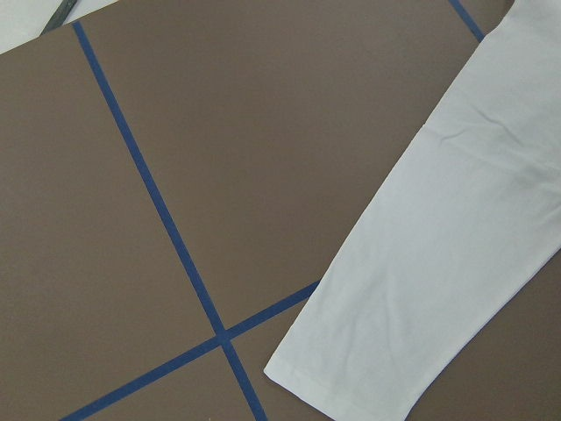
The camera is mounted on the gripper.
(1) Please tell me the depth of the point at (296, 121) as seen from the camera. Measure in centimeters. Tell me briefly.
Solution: About 43.9cm.
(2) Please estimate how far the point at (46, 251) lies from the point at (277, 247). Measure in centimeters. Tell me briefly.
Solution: Somewhere around 23.2cm.
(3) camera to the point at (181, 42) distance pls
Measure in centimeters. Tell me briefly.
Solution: 46.3cm.
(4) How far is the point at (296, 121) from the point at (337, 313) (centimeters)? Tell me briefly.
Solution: Looks like 20.4cm.
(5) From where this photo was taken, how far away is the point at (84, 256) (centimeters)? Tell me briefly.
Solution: Looks like 40.8cm.
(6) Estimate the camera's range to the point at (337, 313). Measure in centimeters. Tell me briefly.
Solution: 39.2cm.
